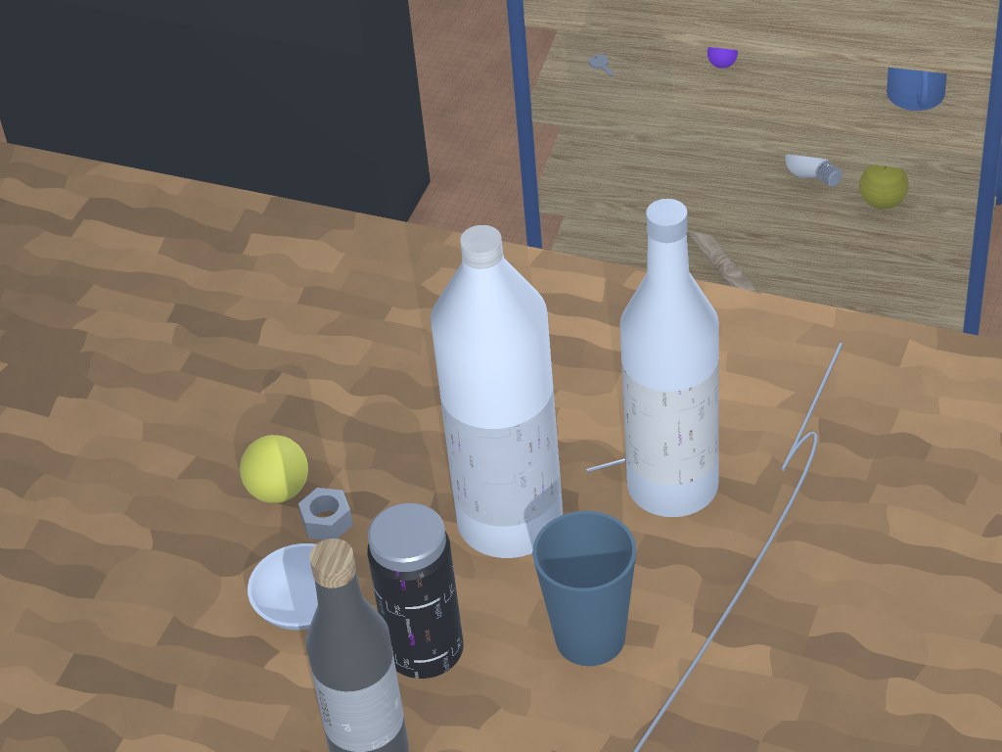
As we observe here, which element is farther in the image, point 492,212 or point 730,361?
point 492,212

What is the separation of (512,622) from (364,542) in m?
0.150

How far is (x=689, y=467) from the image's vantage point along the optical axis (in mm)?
1780

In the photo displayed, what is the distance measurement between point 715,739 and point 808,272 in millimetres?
1502

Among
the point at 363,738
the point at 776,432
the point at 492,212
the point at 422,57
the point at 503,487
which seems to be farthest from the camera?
the point at 422,57

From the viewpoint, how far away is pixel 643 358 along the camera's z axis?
169.8cm

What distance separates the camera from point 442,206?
326.1 cm

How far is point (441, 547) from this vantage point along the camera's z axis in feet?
5.365

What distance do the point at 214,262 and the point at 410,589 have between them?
54.7 cm

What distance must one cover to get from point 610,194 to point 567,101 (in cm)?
16.4

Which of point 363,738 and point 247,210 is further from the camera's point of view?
point 247,210

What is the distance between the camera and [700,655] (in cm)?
171.9

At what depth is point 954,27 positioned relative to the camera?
269.1 cm

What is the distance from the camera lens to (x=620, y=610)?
168.0cm

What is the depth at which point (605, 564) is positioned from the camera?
5.637 feet

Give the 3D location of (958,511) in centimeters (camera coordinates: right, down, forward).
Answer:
(37.2, 11.0, 180.4)

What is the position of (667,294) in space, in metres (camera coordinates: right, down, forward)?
(0.125, -0.061, 1.668)
